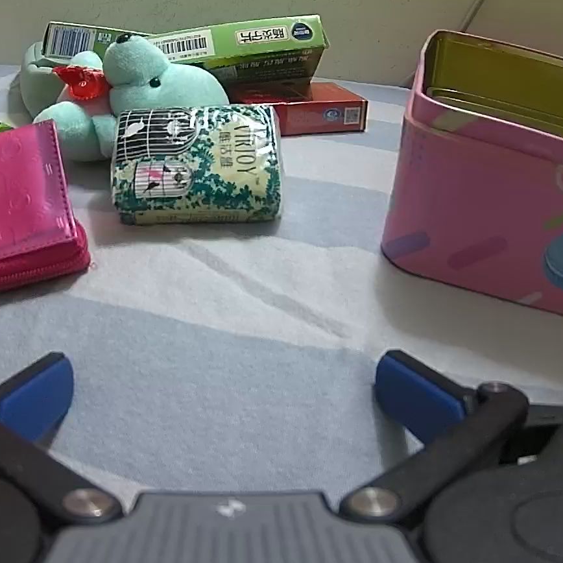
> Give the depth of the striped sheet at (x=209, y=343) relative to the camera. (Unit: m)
Roughly 0.16 m.
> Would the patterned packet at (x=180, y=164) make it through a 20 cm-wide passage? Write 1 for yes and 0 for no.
1
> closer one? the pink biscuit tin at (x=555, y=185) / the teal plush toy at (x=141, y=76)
The pink biscuit tin.
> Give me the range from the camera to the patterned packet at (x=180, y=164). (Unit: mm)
Roughly 217 mm.
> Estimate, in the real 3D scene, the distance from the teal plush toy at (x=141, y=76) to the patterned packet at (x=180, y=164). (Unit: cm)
Roughly 7 cm.
